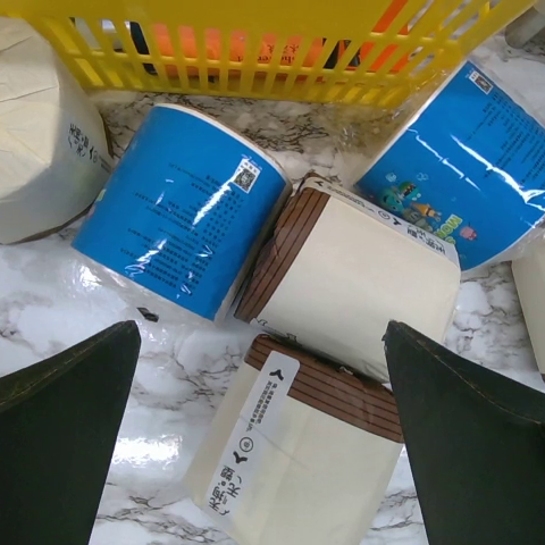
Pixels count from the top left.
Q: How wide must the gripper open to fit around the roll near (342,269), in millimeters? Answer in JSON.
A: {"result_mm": 110}
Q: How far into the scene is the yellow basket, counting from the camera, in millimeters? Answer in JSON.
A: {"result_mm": 270}
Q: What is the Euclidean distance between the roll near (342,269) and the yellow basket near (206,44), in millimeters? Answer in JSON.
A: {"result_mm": 161}
